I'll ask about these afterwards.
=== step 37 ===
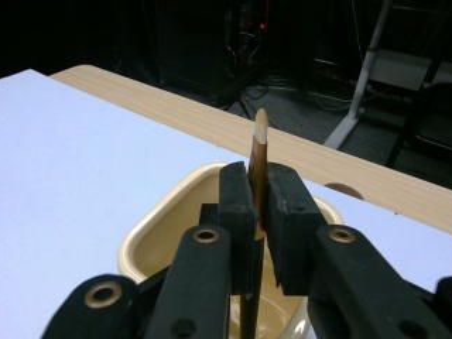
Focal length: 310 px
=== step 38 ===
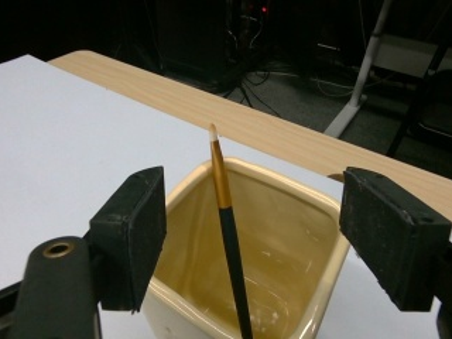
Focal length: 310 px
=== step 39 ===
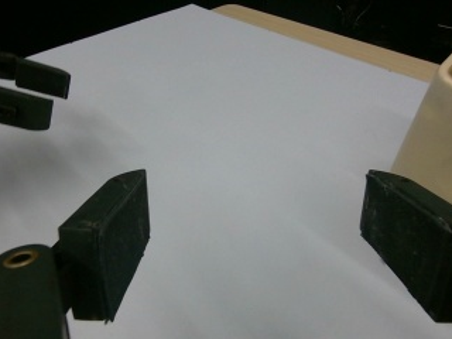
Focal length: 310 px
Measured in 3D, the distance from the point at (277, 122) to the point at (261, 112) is 24 millimeters.
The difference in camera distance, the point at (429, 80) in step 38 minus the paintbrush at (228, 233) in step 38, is 640 millimeters.
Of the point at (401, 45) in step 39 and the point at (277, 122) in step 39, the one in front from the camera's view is the point at (277, 122) in step 39.
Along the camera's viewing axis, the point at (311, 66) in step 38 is 1740 millimeters out.
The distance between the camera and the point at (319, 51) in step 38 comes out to 1936 millimeters.
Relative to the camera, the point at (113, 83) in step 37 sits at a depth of 541 millimeters.
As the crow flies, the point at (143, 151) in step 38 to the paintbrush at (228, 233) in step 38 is 212 millimeters.
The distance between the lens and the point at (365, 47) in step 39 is 473 millimeters.
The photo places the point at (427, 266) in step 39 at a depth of 70 millimeters.
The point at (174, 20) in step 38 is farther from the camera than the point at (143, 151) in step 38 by 1110 millimeters.
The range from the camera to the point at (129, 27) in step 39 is 529 millimeters.
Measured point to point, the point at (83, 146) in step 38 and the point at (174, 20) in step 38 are 1298 millimeters apart.
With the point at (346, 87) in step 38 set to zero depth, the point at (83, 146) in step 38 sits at -1409 millimeters.
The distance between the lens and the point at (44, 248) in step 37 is 256 millimeters.
